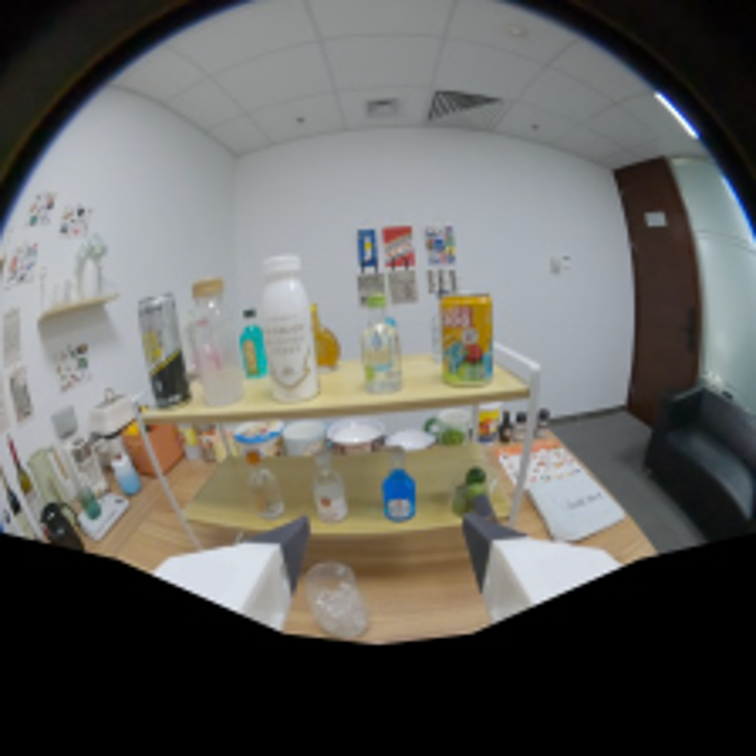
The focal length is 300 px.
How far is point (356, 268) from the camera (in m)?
1.955
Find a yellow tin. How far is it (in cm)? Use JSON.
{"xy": [467, 339], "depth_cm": 27.4}
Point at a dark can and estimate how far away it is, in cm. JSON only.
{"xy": [163, 349], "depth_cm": 28.2}
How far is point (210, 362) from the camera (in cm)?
28.7
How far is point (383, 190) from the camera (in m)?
1.789
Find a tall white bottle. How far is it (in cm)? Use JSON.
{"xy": [288, 329], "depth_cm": 27.3}
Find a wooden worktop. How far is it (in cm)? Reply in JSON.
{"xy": [423, 595], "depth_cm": 36.1}
